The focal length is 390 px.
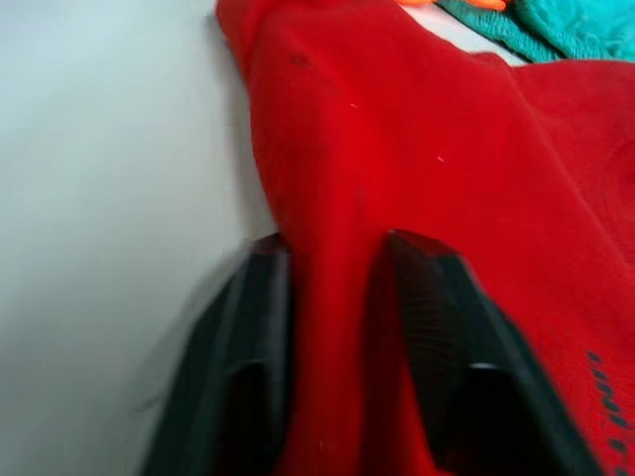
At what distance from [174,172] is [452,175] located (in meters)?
0.08

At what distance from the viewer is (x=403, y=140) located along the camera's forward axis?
12.0 cm

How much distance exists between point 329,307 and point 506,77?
0.13 metres

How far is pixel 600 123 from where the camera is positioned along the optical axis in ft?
0.57

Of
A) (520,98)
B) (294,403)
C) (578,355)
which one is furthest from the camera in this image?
(520,98)

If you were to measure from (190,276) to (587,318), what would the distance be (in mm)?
104

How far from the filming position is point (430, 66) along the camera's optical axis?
5.13 inches

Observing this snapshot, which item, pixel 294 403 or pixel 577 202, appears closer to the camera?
pixel 294 403

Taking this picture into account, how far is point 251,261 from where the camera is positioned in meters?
0.07

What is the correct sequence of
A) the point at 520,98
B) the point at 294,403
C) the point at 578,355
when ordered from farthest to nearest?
the point at 520,98 > the point at 578,355 > the point at 294,403

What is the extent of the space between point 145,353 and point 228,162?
0.179 ft

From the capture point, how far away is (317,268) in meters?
0.08

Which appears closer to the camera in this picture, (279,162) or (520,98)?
(279,162)

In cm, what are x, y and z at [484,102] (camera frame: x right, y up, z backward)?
(5.8, 4.6, -13.3)

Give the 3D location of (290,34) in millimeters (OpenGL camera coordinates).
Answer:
(-9, 63, -120)

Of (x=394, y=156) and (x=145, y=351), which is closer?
(x=145, y=351)

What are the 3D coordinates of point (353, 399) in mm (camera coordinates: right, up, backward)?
(7, -32, -75)

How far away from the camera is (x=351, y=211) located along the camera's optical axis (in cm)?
9.3

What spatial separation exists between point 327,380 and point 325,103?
68 millimetres

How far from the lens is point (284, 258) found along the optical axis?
74 millimetres

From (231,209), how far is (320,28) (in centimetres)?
6.9

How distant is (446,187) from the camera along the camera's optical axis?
11.8cm

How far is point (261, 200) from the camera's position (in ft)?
0.33
